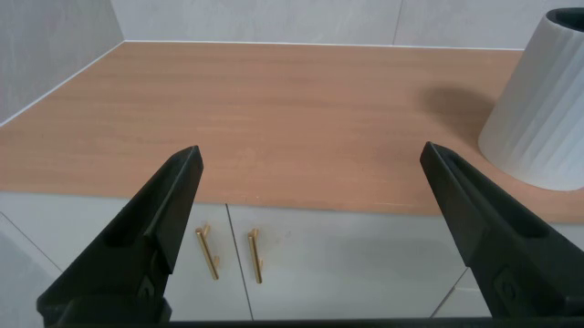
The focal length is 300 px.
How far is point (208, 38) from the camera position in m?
0.861

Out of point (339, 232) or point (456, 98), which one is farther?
point (456, 98)

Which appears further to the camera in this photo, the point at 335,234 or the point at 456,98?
the point at 456,98

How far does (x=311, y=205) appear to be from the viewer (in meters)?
0.388

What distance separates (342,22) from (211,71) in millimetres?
391

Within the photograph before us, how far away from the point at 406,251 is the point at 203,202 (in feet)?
1.060

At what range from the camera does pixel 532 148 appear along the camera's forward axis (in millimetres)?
395

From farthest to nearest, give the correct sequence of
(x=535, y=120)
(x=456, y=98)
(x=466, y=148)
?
(x=456, y=98), (x=466, y=148), (x=535, y=120)

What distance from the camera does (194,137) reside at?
0.493 meters

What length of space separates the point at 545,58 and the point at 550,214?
197 millimetres

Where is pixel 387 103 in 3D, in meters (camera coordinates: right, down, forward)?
(0.194, -0.130, 0.591)

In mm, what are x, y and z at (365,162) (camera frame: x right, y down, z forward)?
(113, -8, 446)

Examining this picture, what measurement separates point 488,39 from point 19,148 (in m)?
1.104

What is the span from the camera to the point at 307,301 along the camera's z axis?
639 millimetres

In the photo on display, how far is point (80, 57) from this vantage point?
0.722m

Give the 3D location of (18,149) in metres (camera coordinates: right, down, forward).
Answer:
(-0.433, -0.029, 0.468)

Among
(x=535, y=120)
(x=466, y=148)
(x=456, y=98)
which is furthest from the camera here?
(x=456, y=98)

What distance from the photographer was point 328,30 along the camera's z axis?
82.9cm

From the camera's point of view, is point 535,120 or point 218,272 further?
point 218,272

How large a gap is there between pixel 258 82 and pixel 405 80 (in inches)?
13.25

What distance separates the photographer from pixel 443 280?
53.8cm

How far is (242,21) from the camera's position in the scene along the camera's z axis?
2.696ft

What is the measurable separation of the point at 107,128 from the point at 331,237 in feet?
1.391
